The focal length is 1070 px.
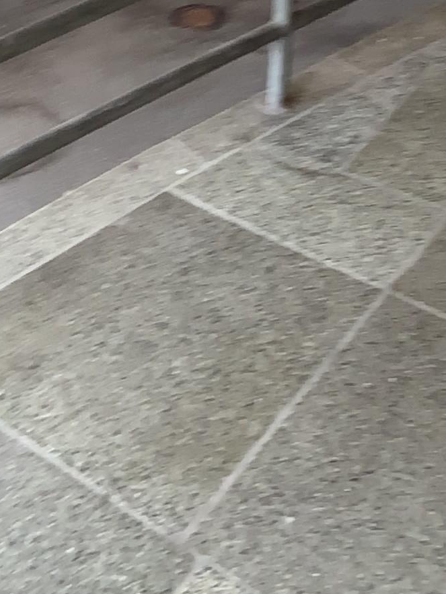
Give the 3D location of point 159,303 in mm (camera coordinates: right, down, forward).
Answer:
(-121, 11, 2061)

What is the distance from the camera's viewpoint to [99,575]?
64.6 inches

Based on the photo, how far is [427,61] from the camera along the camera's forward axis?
107 inches

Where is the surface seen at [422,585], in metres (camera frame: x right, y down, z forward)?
(0.29, 0.41, 1.65)

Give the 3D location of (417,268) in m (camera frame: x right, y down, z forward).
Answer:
(0.38, -0.06, 2.14)

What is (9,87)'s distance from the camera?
4177 mm

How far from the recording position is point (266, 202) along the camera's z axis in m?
2.28

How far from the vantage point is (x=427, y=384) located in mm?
1932

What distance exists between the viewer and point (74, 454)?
1.80 meters

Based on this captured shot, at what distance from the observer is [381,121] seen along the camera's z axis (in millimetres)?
2518

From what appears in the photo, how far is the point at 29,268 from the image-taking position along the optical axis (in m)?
2.13

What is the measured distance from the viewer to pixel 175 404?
1884 mm
